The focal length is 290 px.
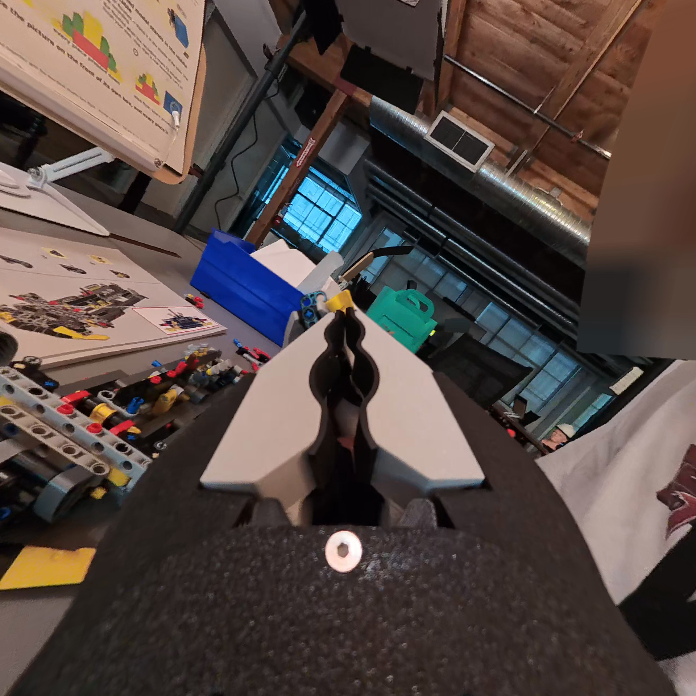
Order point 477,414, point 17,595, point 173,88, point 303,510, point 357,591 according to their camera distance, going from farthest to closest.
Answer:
point 173,88
point 303,510
point 17,595
point 477,414
point 357,591

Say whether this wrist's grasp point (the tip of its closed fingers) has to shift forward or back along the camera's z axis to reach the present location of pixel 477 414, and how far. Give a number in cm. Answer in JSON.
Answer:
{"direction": "back", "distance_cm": 7.1}

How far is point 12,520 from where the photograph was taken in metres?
0.109

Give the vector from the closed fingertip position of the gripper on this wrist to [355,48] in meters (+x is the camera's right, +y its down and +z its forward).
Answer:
(0.018, -0.754, 0.596)

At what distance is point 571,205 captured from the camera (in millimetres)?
3662

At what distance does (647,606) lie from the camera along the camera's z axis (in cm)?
17.5

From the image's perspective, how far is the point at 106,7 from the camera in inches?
12.83

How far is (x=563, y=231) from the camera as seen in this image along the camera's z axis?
3.152m

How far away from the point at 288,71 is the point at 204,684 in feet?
21.116

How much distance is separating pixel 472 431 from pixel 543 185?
15.848ft

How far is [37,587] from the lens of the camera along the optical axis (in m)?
0.112

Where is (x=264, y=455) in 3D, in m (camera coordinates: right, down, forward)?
(-0.020, 0.026, 0.070)

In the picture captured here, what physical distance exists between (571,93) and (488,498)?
3539mm

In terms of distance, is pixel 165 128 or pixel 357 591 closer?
pixel 357 591

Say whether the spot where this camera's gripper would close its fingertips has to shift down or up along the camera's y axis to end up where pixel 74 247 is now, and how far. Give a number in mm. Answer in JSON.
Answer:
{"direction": "up", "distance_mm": 105}

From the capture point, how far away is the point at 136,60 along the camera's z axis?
1.205ft

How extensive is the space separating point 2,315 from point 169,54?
43.5 cm

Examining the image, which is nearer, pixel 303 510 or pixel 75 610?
pixel 75 610

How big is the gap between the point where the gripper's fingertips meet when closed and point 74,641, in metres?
0.130

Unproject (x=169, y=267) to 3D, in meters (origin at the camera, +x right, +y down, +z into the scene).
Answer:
(-0.309, -0.139, 0.505)

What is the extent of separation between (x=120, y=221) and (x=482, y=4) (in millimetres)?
3741

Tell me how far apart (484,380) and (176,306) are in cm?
119.9

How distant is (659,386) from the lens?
0.948ft

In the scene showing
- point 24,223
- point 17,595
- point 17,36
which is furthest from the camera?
point 24,223

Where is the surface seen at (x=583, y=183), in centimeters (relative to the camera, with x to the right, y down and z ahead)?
(282.5, -197.4, 349.8)

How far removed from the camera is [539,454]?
3741mm

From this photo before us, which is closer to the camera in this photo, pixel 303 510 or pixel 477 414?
pixel 477 414
